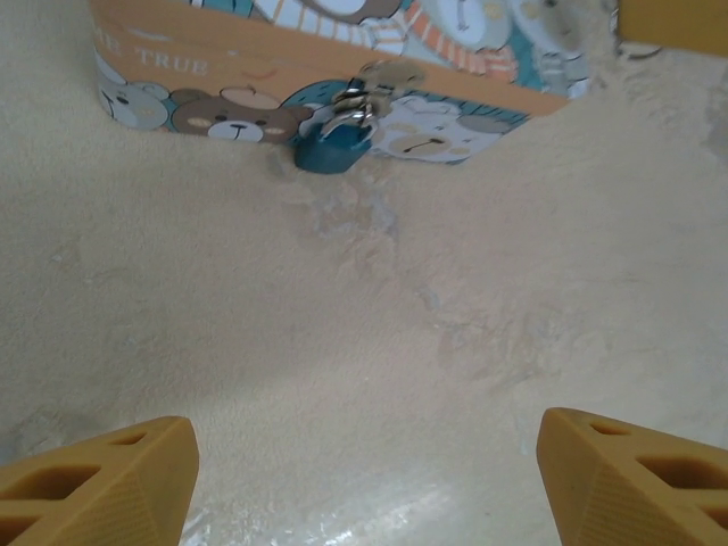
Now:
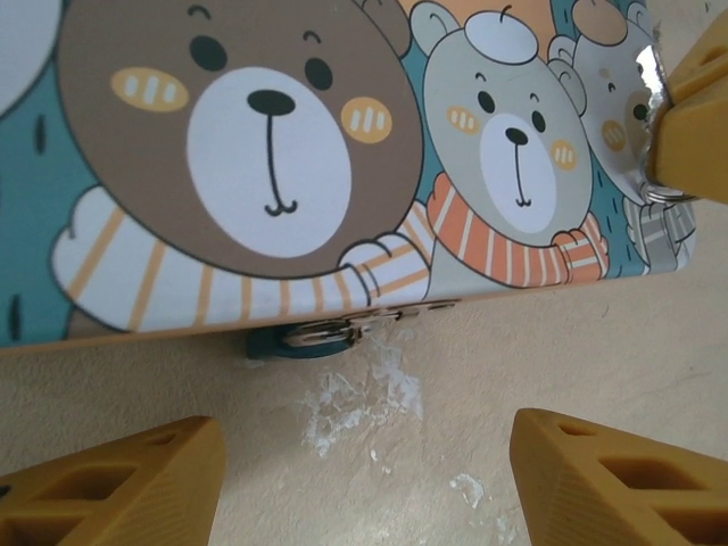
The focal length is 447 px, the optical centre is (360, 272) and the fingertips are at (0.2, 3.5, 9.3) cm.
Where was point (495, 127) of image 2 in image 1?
out of view
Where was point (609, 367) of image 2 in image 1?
[551, 248]
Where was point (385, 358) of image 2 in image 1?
[371, 194]
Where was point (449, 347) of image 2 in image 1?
[421, 200]
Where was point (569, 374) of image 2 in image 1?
[517, 246]
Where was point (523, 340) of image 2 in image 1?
[480, 212]
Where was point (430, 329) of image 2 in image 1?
[407, 184]
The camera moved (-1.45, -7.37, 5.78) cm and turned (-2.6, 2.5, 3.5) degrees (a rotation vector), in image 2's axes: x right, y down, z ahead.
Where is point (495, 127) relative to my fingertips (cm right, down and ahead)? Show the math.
Same point in image 1: out of view, so can't triangulate
Depth ~ 8.0 cm
Right of the camera = (x - centre x) * depth / focal length = (495 - 360) * 8.0 / 447 = 2.4 cm
Down from the camera = (y - centre y) * depth / focal length = (127 - 272) * 8.0 / 447 = -2.6 cm
From the fingertips = (right, down, depth) - fingertips = (2.4, -2.6, 8.0) - (0.2, 3.5, 9.3) = (2.2, -6.1, -1.3) cm
Between the fingers? no
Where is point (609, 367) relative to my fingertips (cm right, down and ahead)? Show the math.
Same point in image 1: (551, 248)
Lens distortion: small
With the camera's turn undone = (551, 248) rotated by (2.6, -2.5, -3.5) degrees = (527, 217)
Shift in y = 217 - 367 = -150 px
Pixels from centre = 217 - 272 = -55 px
Depth = (focal length * move down - pixels from centre * move ahead) / shift = (447 * (-7.37) - (-55) * 5.78) / (-150) = (-3294.39 - (-317.9)) / (-150) = -2976.49 / (-150) = 19.8 cm
Right of the camera = (x - centre x) * depth / focal length = (609 - 360) * 19.8 / 447 = 11.0 cm
Down from the camera = (y - centre y) * depth / focal length = (367 - 272) * 19.8 / 447 = 4.2 cm
From the fingertips = (right, down, depth) - fingertips = (11.0, 4.2, 19.8) - (0.2, 3.5, 9.3) = (10.8, 0.7, 10.5) cm
Between the fingers? no
